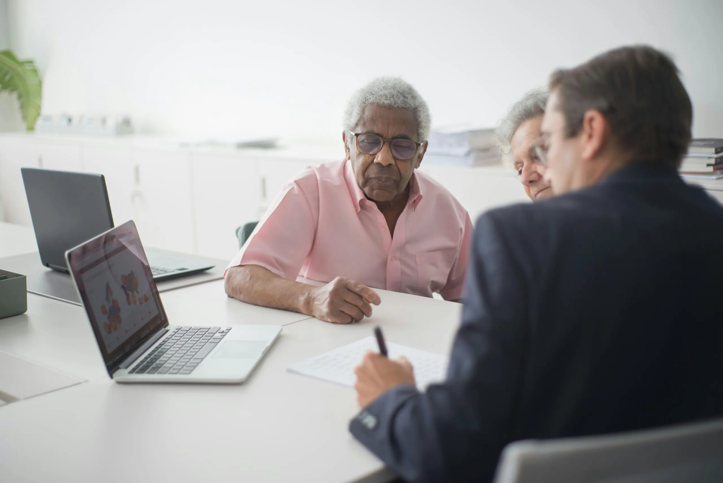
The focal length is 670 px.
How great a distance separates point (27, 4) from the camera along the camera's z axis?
224 inches

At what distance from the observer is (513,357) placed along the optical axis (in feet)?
2.55

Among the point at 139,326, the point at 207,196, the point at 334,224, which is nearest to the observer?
the point at 139,326

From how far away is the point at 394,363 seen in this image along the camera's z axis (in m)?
1.13

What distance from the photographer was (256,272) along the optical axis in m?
1.84

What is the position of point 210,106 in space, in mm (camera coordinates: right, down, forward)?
(-1042, -935, 4609)

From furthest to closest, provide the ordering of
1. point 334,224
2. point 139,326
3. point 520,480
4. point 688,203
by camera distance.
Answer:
1. point 334,224
2. point 139,326
3. point 688,203
4. point 520,480

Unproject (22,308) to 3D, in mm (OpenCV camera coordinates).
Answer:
(-875, 173, 1720)

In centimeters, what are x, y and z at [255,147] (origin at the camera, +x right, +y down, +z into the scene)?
(-64, -57, 399)

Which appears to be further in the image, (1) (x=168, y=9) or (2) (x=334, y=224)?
(1) (x=168, y=9)

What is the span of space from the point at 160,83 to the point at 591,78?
449 cm

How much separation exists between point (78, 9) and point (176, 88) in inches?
53.5

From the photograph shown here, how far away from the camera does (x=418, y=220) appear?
2164 millimetres

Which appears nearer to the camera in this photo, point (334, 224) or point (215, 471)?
point (215, 471)

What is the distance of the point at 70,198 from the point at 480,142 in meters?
1.74

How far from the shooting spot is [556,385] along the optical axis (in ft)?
2.57

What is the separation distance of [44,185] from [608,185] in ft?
6.09

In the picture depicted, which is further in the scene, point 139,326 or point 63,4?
point 63,4

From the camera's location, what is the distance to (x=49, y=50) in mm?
5691

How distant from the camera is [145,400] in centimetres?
121

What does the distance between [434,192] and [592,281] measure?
58.2 inches

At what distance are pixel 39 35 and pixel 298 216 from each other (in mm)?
4791

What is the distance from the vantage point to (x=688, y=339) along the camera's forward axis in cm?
80
